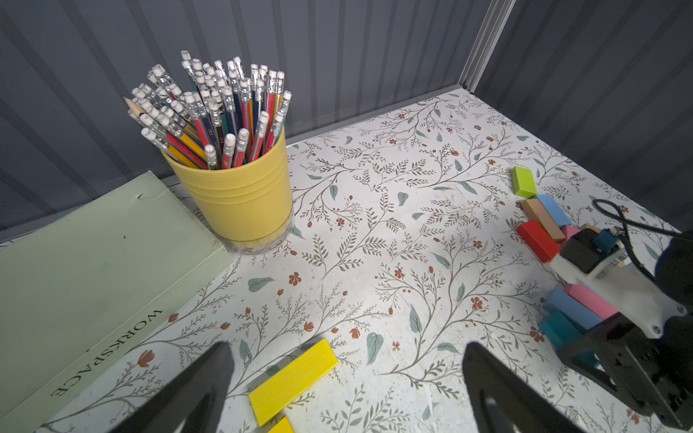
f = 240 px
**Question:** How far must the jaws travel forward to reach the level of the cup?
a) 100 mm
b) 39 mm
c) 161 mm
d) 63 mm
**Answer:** c) 161 mm

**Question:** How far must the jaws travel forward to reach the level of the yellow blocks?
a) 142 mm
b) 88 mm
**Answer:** b) 88 mm

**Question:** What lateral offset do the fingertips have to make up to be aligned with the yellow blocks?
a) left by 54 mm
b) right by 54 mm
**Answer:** a) left by 54 mm

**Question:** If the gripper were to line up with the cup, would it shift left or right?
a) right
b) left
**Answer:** b) left

